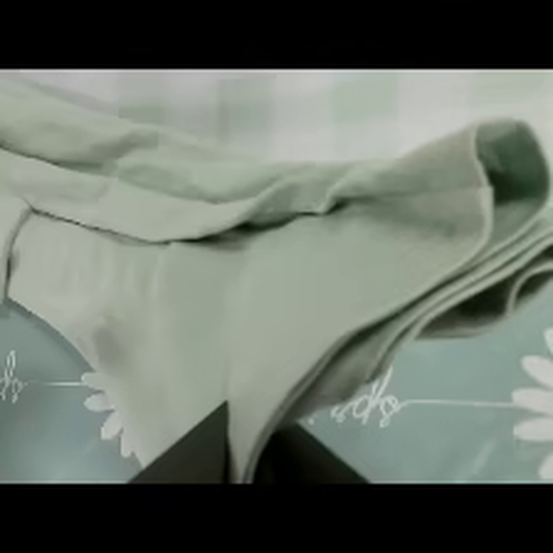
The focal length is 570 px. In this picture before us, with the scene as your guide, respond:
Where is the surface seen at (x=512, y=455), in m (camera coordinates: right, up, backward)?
(0.166, -0.090, -0.346)

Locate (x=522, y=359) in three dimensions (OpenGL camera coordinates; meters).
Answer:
(0.168, -0.031, -0.337)

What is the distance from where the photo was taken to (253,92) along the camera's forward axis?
378mm

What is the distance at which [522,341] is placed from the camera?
336 mm

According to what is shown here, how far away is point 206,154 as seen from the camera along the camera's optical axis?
14.81 inches

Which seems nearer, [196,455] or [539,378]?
[196,455]

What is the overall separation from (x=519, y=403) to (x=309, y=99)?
0.229m

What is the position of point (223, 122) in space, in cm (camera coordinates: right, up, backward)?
(-1.1, 12.7, -38.8)

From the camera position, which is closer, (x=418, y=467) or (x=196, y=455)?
(x=196, y=455)

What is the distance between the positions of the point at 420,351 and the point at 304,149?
0.151 m

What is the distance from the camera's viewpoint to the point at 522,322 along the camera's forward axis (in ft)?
1.097

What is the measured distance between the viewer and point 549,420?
1.100 feet

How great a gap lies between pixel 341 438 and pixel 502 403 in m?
0.103

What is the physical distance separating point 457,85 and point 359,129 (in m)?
0.060

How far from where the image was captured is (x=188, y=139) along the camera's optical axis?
384 mm

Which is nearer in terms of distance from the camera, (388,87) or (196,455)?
(196,455)

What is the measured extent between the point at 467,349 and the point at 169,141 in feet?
0.772

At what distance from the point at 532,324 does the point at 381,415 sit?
0.354ft

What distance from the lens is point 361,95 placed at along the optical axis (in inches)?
13.83

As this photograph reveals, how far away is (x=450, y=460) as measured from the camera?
360mm

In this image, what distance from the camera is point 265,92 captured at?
0.375m
